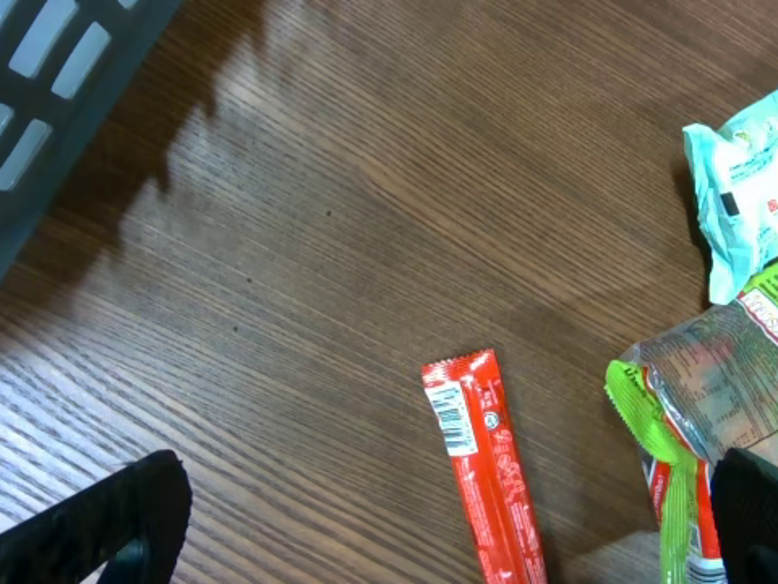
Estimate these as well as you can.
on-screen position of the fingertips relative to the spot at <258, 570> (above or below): Above.
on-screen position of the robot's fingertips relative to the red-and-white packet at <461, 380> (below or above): Below.
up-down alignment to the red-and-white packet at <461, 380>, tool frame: Down 7 cm.
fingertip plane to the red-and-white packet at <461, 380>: 13 cm.
